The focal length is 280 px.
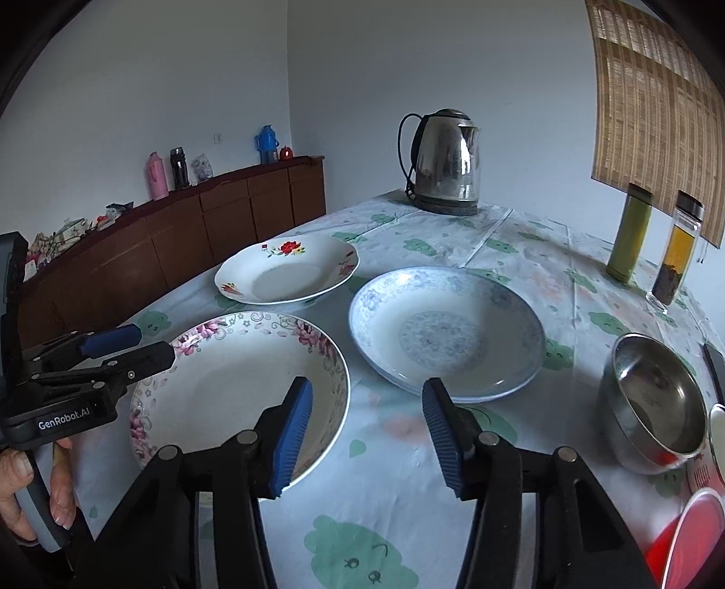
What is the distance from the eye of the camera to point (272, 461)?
0.223 feet

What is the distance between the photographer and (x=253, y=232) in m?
1.956

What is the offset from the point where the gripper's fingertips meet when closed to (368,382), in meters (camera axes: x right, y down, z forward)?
(0.002, 0.018, 0.084)

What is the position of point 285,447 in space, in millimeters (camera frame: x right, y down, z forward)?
(-25, 42, 76)

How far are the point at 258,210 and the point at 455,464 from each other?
219.2 centimetres

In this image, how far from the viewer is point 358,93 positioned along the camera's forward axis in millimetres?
1682

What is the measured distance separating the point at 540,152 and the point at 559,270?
4.767 feet

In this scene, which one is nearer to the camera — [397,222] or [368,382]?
[368,382]

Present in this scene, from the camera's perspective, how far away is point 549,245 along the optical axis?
1.482ft

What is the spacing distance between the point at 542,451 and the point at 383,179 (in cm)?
218.7

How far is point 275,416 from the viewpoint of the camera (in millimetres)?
88

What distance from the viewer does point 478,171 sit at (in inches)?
21.60

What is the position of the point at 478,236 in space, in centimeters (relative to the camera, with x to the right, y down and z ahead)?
(20.6, -13.7, 46.3)

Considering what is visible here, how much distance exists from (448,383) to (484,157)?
5.889 ft

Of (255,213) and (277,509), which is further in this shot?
(255,213)

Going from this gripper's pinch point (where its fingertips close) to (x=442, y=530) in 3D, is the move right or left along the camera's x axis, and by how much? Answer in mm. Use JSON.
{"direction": "right", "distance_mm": 43}

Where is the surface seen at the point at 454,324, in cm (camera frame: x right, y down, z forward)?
(8.7, 1.2, 26.2)

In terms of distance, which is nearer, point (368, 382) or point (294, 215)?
point (368, 382)

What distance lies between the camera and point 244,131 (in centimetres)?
189.3

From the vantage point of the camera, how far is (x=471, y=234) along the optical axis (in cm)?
47.5

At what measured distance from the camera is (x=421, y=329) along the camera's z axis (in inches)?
10.06

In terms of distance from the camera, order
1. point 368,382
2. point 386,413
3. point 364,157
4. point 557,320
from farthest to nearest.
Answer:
point 364,157 > point 557,320 > point 368,382 > point 386,413

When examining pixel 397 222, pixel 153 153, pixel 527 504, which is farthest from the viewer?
pixel 153 153

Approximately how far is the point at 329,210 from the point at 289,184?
53.9cm

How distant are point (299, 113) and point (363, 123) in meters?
0.764

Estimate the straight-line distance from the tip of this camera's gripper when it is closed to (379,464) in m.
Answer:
0.066

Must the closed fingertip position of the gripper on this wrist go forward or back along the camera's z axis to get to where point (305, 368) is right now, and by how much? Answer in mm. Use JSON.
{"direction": "forward", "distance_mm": 86}
